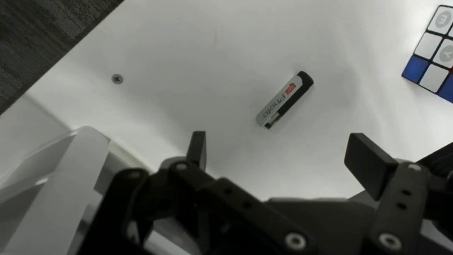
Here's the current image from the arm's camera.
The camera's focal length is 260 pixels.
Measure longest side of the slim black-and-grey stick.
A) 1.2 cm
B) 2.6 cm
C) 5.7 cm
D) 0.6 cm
C
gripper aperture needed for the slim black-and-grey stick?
1.6 cm
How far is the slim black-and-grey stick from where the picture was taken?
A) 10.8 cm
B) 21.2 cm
B
